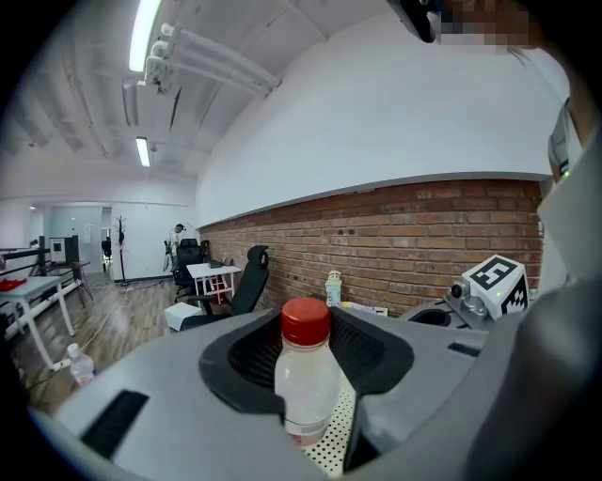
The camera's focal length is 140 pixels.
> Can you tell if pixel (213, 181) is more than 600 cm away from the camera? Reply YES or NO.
NO
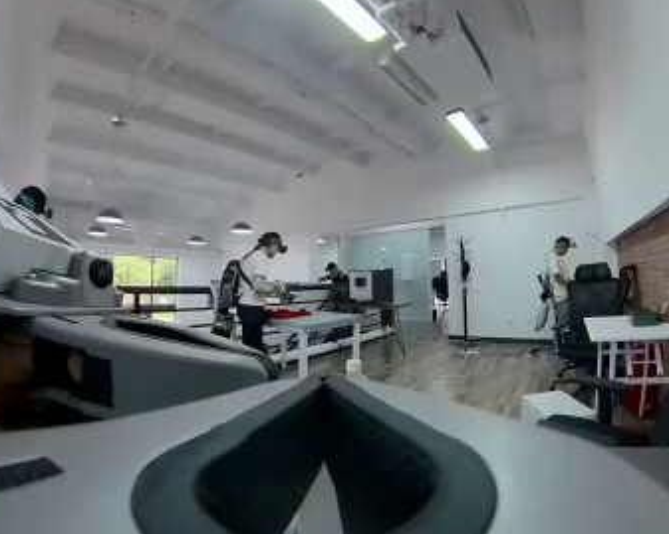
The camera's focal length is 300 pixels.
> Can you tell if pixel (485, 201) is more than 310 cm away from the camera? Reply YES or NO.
YES
